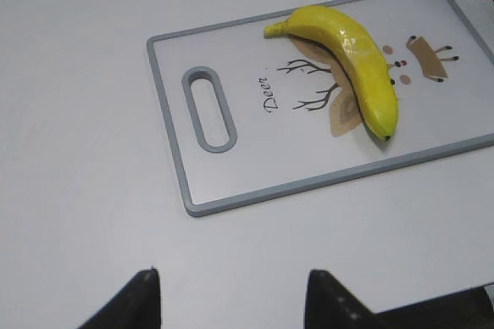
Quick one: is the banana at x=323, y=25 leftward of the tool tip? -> No.
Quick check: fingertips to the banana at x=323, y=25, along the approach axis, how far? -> 36.9 centimeters more.
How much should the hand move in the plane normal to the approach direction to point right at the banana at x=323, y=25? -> It's 9.9 centimeters right and 8.2 centimeters up in the gripper's frame.
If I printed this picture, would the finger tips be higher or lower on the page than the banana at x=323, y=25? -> In the picture, the finger tips appear lower than the banana at x=323, y=25.
